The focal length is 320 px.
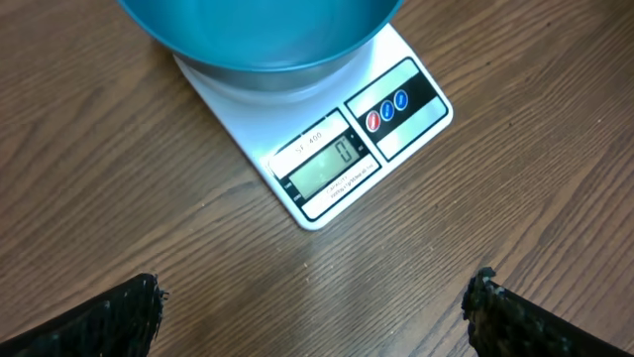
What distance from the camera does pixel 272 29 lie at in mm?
228

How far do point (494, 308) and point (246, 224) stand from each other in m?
0.184

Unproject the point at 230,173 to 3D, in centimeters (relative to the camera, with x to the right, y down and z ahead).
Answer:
(-6.7, -0.5, 24.3)

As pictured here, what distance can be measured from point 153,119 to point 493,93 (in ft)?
0.925

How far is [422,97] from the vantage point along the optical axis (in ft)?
0.820

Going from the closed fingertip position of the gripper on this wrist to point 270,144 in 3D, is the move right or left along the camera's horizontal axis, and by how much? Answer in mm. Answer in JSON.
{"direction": "left", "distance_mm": 33}

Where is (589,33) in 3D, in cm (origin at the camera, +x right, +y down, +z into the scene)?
(25.4, -13.7, 29.9)

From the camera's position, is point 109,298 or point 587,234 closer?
point 109,298

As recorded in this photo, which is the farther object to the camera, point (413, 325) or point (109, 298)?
point (413, 325)

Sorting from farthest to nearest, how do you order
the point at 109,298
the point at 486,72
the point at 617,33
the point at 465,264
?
the point at 617,33
the point at 486,72
the point at 465,264
the point at 109,298

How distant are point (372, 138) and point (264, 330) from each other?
159 millimetres

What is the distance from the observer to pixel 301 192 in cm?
22.8

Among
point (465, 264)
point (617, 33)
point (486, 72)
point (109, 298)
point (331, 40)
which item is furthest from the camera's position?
point (617, 33)

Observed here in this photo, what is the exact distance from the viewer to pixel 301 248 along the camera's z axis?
0.239m

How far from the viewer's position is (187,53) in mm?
151

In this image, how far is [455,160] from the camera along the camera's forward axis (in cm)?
26.3

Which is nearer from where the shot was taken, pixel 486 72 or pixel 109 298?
pixel 109 298

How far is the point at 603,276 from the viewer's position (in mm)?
260

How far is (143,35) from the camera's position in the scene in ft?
0.841

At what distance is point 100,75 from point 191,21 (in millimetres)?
91

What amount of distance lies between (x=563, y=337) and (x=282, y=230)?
193 mm

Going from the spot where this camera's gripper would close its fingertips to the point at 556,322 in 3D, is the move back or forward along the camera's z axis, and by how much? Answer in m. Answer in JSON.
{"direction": "back", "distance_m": 0.029}

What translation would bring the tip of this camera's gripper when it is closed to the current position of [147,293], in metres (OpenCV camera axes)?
(-0.047, -0.002, -0.007)

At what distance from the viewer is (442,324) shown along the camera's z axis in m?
0.240

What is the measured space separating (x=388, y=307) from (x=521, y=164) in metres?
0.163

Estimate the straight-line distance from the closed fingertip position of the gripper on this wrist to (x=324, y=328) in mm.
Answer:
154

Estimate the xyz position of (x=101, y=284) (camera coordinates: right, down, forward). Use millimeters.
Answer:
(-151, 73, 221)
